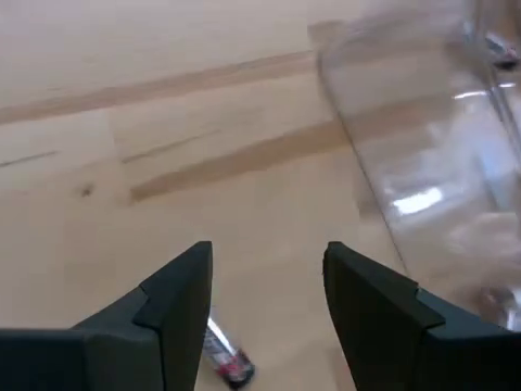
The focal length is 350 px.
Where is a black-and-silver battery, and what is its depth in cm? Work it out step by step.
Pixel: (229, 360)
Opposite edges: (212, 365), (234, 345)
Span in pixels = √((234 - 212)² + (365 - 345)²) = 30 px
Physical span ≈ 1.3 cm
Distance = focal length × physical span / span in pixels = 350 × 1.3 / 30 = 15.2 cm
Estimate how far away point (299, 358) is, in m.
0.169
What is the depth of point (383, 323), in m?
0.071
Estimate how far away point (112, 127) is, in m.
0.153
